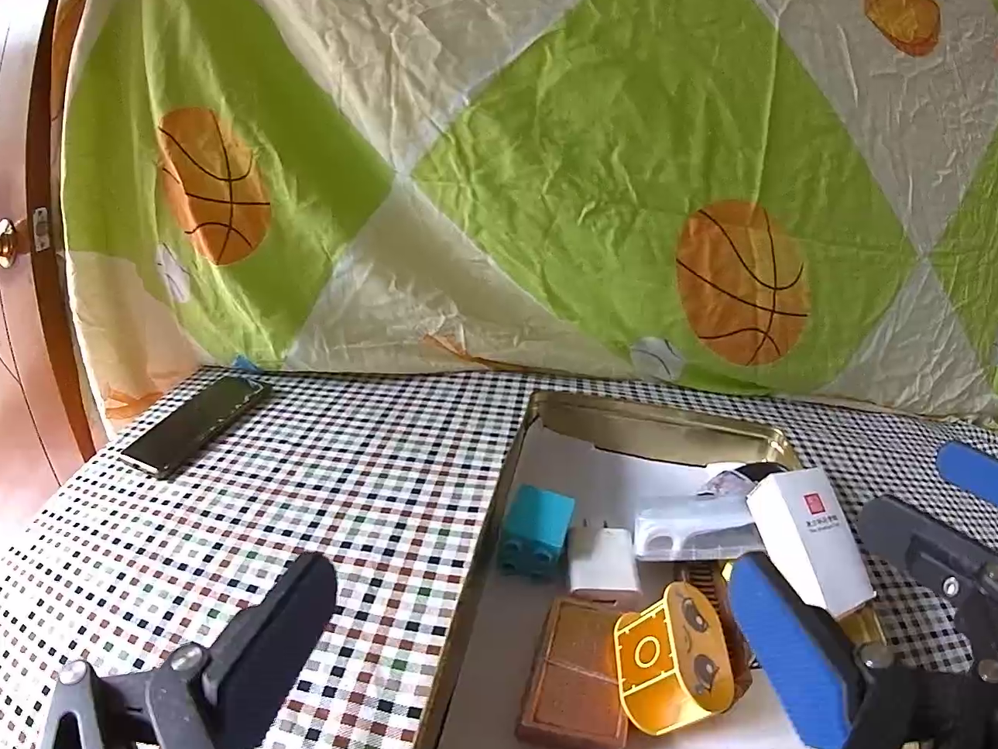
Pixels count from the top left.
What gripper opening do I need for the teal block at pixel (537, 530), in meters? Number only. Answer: 0.033
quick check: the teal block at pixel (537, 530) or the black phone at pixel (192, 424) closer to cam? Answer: teal block
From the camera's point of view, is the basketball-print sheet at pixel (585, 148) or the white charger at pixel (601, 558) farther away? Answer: basketball-print sheet
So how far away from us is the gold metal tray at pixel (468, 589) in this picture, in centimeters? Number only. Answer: 19.8
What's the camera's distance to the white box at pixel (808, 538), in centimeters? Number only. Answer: 18.4
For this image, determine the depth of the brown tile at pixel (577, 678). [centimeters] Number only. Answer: 17.4
